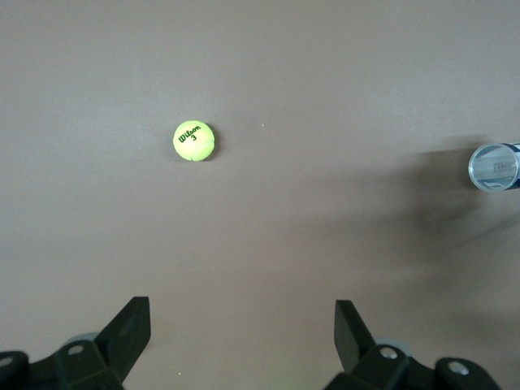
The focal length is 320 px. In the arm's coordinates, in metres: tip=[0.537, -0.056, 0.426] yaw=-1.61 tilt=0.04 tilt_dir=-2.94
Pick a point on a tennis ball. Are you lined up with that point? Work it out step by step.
Tennis ball: at (193, 138)
Going straight down, the gripper lands at: (255, 203)
Offset right in the picture ≈ -0.098 m
Offset up in the picture ≈ 0.119 m
Picture right, in the arm's axes = (cos(yaw), sin(yaw)) = (cos(-1.61), sin(-1.61)) = (-0.039, -0.999)
Picture up, in the arm's axes = (-sin(yaw), cos(yaw)) = (0.999, -0.039)
Move = offset right * picture right + offset up * picture up = -0.098 * (-0.039, -0.999) + 0.119 * (0.999, -0.039) = (0.123, 0.093) m
Goal = tip + move = (0.537, -0.056) + (0.123, 0.093) = (0.660, 0.037) m
Distance to move = sqrt(0.123^2 + 0.093^2) = 0.154 m
Lined up (within 0.02 m)? 0.154 >= 0.02, so no
